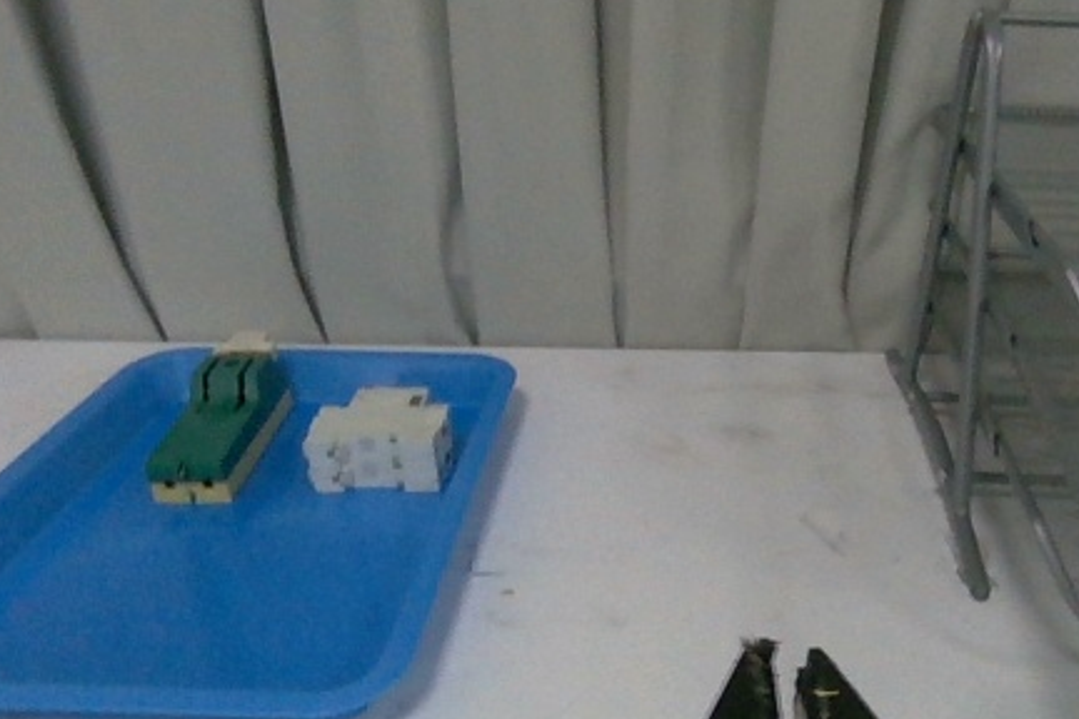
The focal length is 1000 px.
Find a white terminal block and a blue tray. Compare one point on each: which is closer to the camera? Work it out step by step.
White terminal block: at (388, 440), depth ≈ 57.8 cm
Blue tray: at (71, 595), depth ≈ 51.1 cm
Compare the depths: 51.1 < 57.8
Answer: blue tray
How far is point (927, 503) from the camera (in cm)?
59.5
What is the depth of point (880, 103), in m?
0.66
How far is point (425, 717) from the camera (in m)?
0.44
